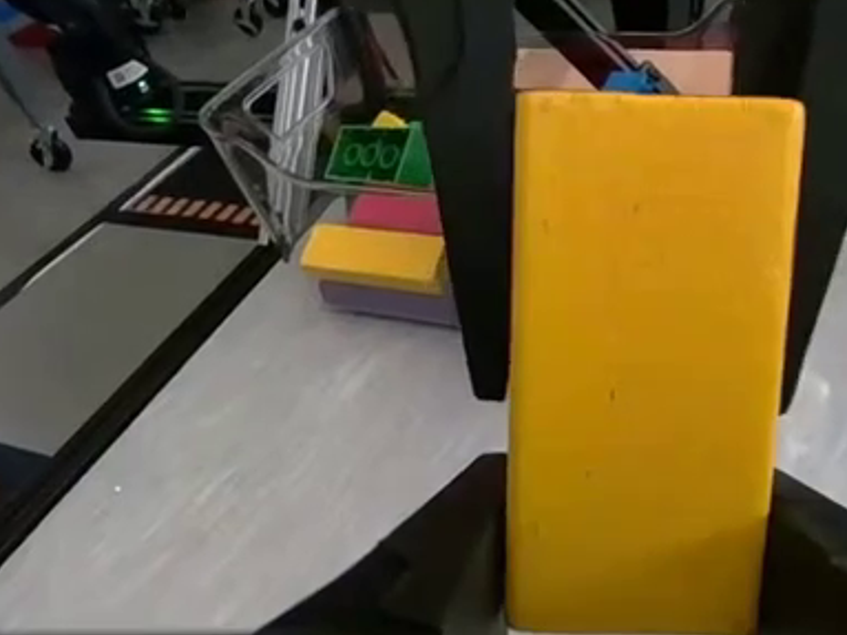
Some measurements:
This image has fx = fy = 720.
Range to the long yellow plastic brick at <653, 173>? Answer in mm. 73mm.
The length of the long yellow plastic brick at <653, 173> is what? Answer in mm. 59mm.
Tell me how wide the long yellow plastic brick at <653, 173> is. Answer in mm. 29mm.
